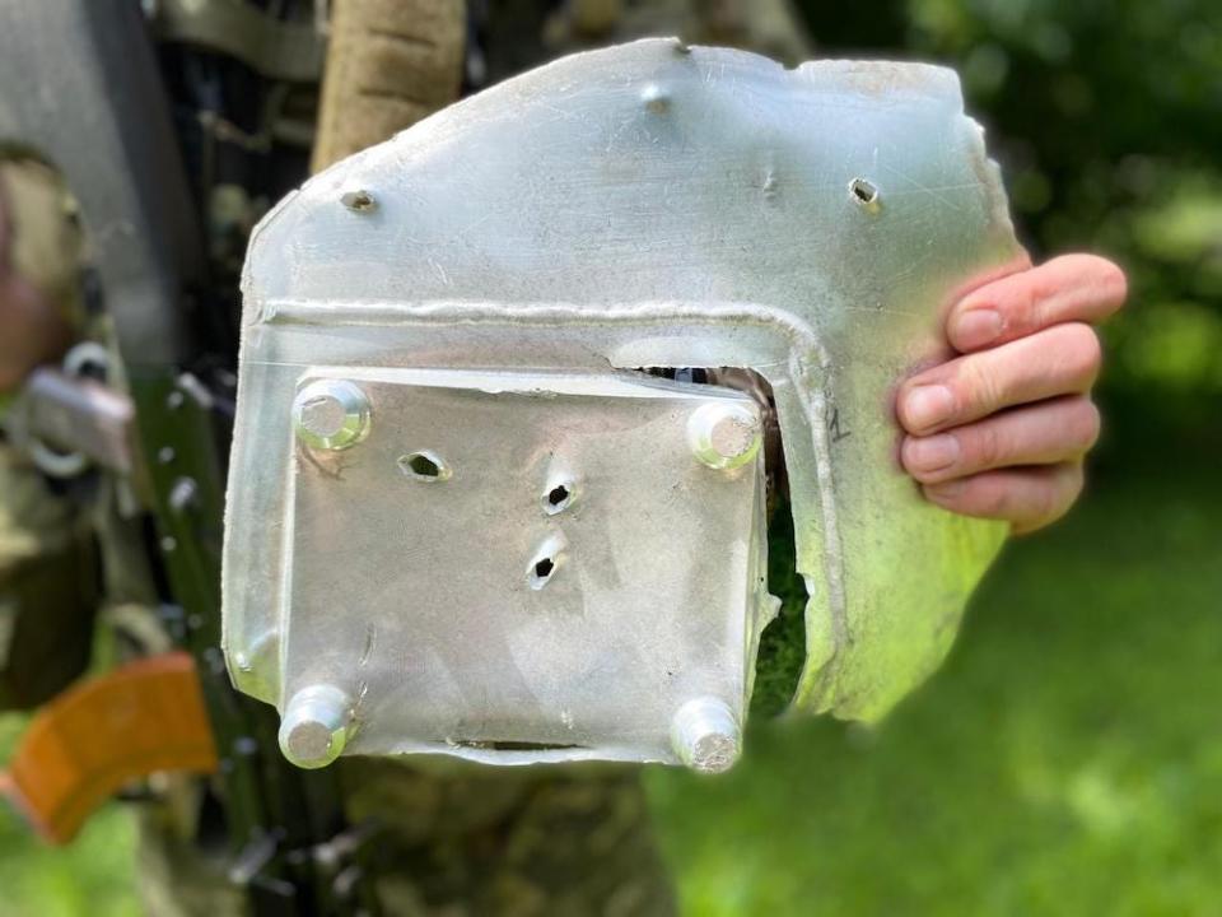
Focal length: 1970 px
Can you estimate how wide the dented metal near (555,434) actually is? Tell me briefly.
About 8.3 in across.

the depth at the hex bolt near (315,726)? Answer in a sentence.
Its depth is about 21.9 in.

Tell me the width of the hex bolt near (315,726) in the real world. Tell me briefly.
About 1.0 in, judging by the image.

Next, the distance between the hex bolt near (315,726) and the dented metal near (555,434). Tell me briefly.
Estimated: 4.2 in.

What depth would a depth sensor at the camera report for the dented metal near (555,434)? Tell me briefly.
Somewhere near 22.3 in.

